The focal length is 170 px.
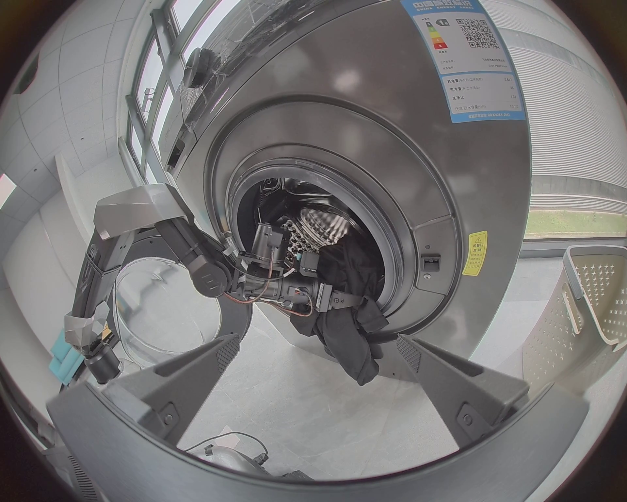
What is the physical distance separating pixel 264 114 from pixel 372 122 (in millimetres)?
112

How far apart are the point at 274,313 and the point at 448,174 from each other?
0.51 m

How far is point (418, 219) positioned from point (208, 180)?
324 millimetres

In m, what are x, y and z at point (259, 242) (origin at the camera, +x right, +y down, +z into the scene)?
(-0.080, -0.013, 0.243)

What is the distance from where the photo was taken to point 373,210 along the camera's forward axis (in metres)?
0.16

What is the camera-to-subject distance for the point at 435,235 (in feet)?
0.47

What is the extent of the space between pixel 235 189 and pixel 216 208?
9.5cm

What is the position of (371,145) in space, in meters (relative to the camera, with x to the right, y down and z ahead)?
(0.049, -0.089, 0.126)

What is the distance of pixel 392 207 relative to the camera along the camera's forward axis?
15.4 cm

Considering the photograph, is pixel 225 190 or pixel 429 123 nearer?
pixel 429 123

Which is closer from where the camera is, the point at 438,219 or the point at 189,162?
the point at 438,219

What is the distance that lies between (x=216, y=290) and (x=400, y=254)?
24.2cm

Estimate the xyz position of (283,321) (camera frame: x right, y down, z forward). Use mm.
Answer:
(-94, 218, 493)

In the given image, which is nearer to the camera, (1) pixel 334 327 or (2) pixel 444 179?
(2) pixel 444 179

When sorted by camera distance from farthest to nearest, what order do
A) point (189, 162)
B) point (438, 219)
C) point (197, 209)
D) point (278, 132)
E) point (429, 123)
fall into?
point (197, 209)
point (189, 162)
point (278, 132)
point (438, 219)
point (429, 123)

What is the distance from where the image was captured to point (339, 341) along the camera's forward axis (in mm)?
284

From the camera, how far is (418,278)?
0.606 ft

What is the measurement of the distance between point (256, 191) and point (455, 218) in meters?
0.30

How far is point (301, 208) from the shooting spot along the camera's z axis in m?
0.59

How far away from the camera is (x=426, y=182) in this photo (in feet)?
0.40

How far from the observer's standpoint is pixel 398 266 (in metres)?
0.19

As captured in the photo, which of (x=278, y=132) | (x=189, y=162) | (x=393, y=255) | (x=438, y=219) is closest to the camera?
(x=438, y=219)

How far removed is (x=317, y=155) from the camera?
157mm
